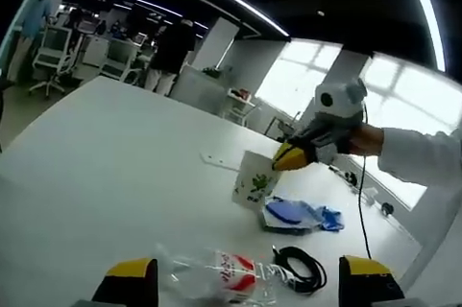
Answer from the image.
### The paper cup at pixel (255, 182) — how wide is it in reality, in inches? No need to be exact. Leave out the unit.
2

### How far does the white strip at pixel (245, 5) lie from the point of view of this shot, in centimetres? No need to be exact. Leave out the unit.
314

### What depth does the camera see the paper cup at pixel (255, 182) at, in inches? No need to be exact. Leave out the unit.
12

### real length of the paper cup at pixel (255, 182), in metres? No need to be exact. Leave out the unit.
0.08

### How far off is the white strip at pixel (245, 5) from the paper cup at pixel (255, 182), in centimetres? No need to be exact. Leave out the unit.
448

